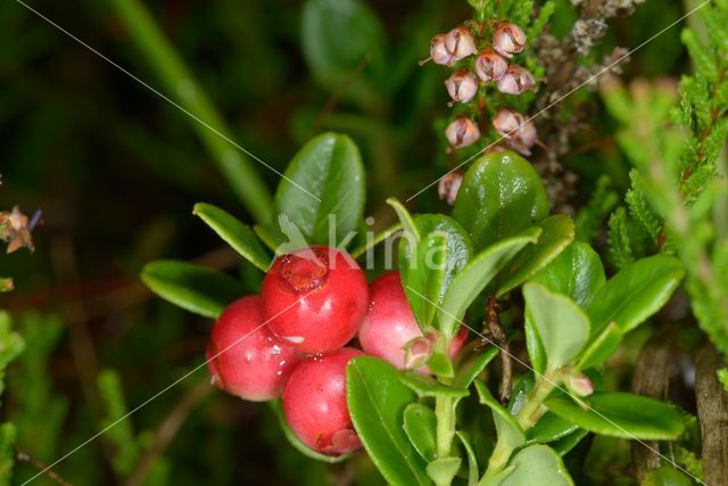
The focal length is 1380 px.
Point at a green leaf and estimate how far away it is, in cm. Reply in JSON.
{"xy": [621, 416], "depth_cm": 9.4}
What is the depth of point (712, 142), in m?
0.10
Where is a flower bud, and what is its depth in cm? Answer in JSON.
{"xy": [515, 130], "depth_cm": 11.4}
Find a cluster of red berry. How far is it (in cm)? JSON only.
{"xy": [314, 342], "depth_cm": 10.2}
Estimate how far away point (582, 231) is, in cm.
12.1
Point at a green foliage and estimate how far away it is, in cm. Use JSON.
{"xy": [191, 286], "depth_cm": 11.8}
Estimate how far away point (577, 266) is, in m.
0.10
